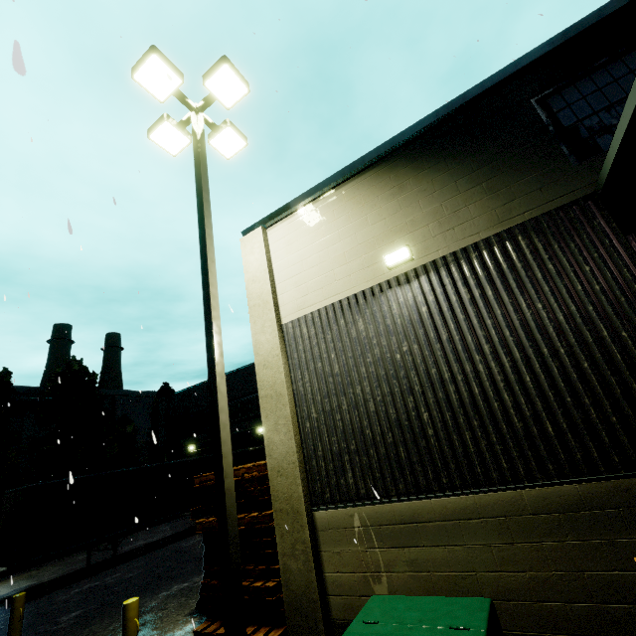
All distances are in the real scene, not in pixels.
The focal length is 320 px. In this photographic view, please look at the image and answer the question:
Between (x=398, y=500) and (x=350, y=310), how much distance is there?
10.4 feet

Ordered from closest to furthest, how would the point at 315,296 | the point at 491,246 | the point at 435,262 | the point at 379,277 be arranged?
the point at 491,246
the point at 435,262
the point at 379,277
the point at 315,296

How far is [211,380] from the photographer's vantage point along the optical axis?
4.60m

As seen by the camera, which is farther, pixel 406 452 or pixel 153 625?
pixel 153 625

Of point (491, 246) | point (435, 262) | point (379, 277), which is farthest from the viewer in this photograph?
point (379, 277)

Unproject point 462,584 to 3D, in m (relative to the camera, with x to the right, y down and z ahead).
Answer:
(1.90, 3.51, 4.19)

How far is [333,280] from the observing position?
6.34m

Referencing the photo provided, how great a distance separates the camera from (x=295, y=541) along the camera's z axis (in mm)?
5305

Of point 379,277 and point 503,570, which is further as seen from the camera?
point 379,277

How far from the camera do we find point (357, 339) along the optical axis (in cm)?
578

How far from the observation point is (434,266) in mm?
5348

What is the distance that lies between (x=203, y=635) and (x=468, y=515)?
17.8 ft

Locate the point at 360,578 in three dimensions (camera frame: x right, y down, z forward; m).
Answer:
(0.64, 3.97, 4.84)

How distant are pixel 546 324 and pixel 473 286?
3.57ft

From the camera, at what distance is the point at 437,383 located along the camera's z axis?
4910 millimetres

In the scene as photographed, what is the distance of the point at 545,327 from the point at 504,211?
6.28ft

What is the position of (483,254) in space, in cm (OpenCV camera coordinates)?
(260, -99, 499)

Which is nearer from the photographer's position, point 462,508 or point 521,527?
point 521,527

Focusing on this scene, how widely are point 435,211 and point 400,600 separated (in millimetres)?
5558

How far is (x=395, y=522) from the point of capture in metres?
4.77

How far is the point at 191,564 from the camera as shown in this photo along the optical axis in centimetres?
1094

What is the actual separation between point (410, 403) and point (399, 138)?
4.94 meters

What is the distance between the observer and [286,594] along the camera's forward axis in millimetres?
5176
